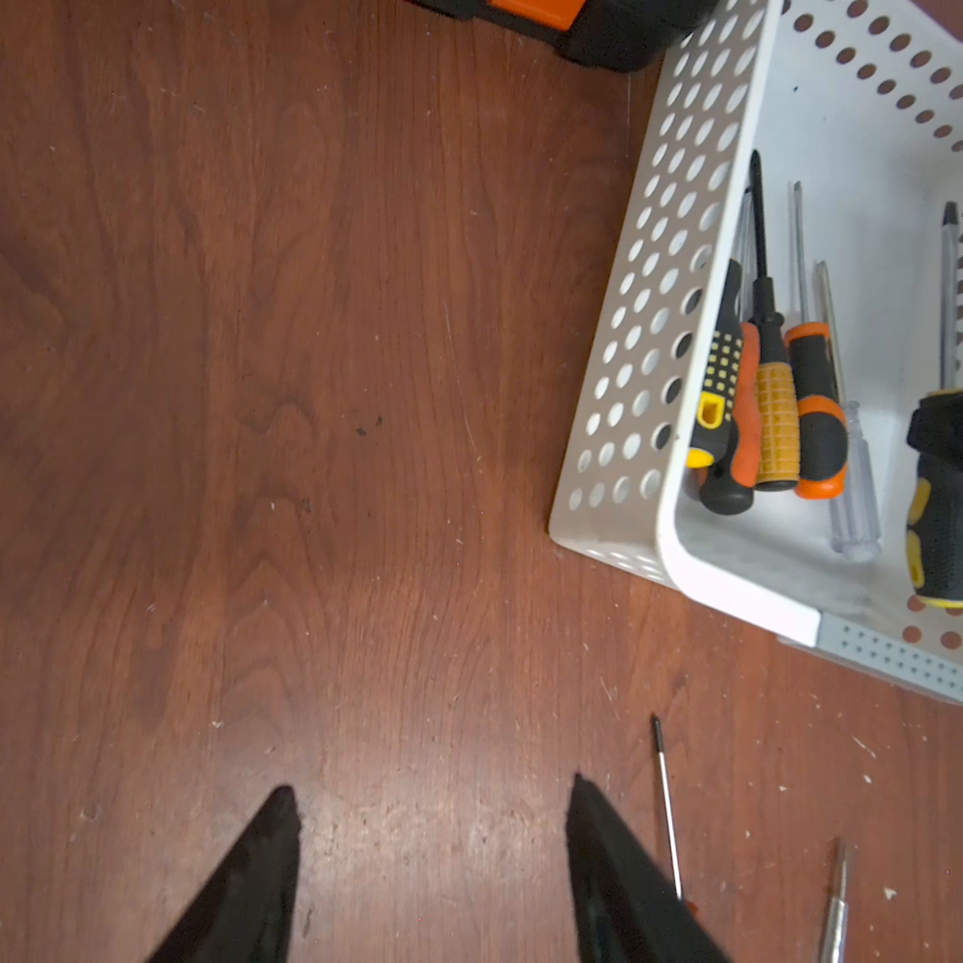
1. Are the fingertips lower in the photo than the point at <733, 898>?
no
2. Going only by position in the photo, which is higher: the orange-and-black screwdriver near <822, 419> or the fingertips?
the orange-and-black screwdriver near <822, 419>
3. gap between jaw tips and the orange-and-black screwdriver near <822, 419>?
254 millimeters
